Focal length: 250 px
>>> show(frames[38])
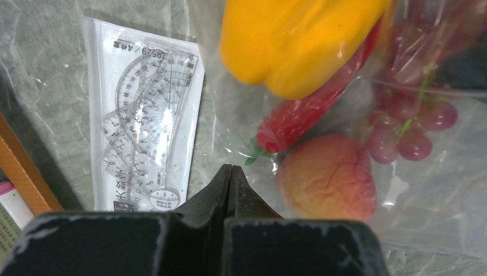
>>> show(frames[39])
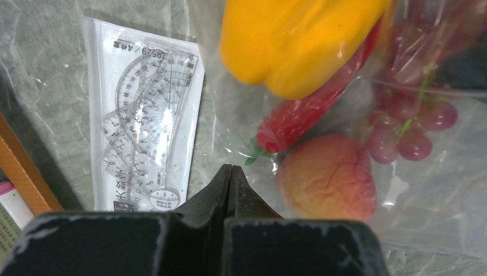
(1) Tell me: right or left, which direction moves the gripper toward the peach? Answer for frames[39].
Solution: right
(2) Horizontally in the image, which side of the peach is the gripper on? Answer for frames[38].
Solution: left
